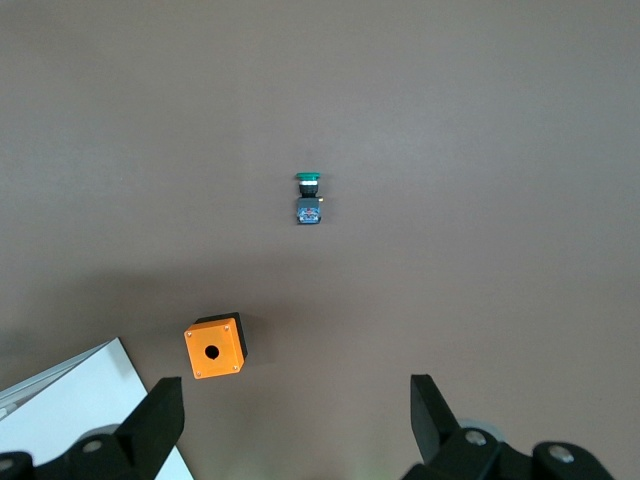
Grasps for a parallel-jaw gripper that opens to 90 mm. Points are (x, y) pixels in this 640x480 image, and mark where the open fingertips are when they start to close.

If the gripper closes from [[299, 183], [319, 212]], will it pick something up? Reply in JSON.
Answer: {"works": false, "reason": "too_narrow"}

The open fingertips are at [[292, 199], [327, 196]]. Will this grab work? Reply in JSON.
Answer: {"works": true}

